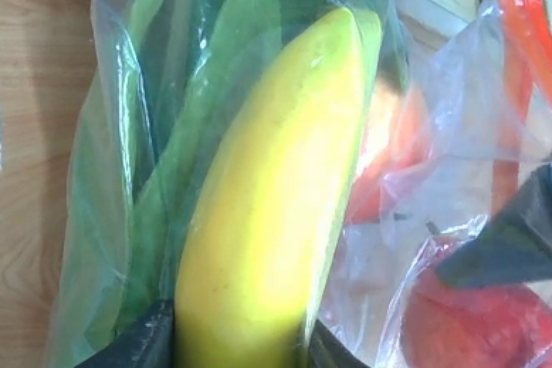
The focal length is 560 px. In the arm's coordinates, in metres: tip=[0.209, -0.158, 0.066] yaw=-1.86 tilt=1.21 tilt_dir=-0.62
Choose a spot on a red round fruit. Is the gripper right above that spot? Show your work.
Red round fruit: pixel (486, 333)
Where the gripper would land: (121, 330)
Error right in the picture ≈ 0.096 m
Error up in the picture ≈ 0.003 m
Picture right, in the arm's axes = (cos(yaw), sin(yaw)) = (cos(-1.86), sin(-1.86)) = (-0.285, -0.958)
Picture up, in the arm's axes = (-sin(yaw), cos(yaw)) = (0.958, -0.285)
Move = error right · picture right + error up · picture up = 0.096 · (-0.285, -0.958) + 0.003 · (0.958, -0.285) = (-0.024, -0.093) m
Target = tip + move = (0.209, -0.158) + (-0.024, -0.093) = (0.185, -0.251) m
Length of the move = √((-0.024)² + (-0.093)²) = 0.096 m
Lined up (within 0.02 m)? 0.096 ≥ 0.02, so no
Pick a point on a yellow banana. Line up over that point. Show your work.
Yellow banana: pixel (266, 219)
Where the gripper would land: (121, 330)
Error right in the picture ≈ -0.016 m (as if seen from straight overhead; perspective puts the point's pixel right of the landing spot)
Error up in the picture ≈ 0.020 m
Picture right, in the arm's axes = (cos(yaw), sin(yaw)) = (cos(-1.86), sin(-1.86)) = (-0.285, -0.958)
Picture up, in the arm's axes = (-sin(yaw), cos(yaw)) = (0.958, -0.285)
Move = error right · picture right + error up · picture up = -0.016 · (-0.285, -0.958) + 0.020 · (0.958, -0.285) = (0.024, 0.010) m
Target = tip + move = (0.209, -0.158) + (0.024, 0.010) = (0.233, -0.148) m
Length of the move = √(0.024² + 0.010²) = 0.026 m
Lined up already (within 0.02 m)? 0.026 ≥ 0.02, so no
